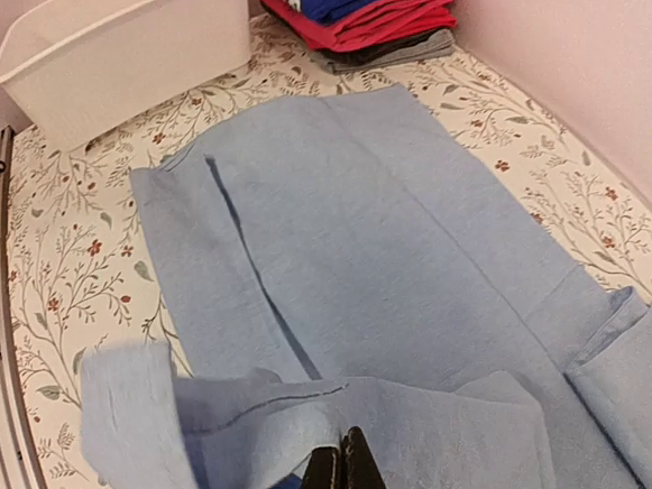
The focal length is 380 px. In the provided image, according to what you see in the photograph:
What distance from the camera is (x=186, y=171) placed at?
15.62 inches

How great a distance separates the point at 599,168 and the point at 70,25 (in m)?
0.799

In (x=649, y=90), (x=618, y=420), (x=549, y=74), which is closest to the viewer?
(x=618, y=420)

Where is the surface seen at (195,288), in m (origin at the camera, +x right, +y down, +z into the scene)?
(-0.116, 0.039, 0.326)

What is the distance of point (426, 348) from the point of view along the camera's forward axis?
0.286 m

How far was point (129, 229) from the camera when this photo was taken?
37.2 cm

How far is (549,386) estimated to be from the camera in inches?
10.19

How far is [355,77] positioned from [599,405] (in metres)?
0.466

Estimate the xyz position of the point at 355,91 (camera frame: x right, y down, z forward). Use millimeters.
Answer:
(37, -197, 465)

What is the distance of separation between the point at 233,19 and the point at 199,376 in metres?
0.403

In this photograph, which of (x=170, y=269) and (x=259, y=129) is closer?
(x=170, y=269)

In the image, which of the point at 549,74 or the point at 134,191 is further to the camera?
the point at 549,74

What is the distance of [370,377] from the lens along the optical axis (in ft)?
0.888

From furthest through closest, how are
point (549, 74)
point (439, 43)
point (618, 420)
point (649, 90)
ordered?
point (439, 43) > point (549, 74) > point (649, 90) > point (618, 420)

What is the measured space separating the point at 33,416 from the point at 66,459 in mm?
60

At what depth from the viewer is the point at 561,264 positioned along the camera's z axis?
31.7cm

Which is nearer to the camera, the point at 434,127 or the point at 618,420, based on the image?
the point at 618,420

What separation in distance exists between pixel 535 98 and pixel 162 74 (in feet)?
1.661

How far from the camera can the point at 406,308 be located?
305 mm

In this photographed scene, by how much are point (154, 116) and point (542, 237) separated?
1.630 ft

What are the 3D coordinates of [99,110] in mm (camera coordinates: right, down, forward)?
(-282, -166, 399)

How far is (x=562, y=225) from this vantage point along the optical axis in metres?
0.343

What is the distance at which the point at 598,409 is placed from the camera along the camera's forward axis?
0.765 feet
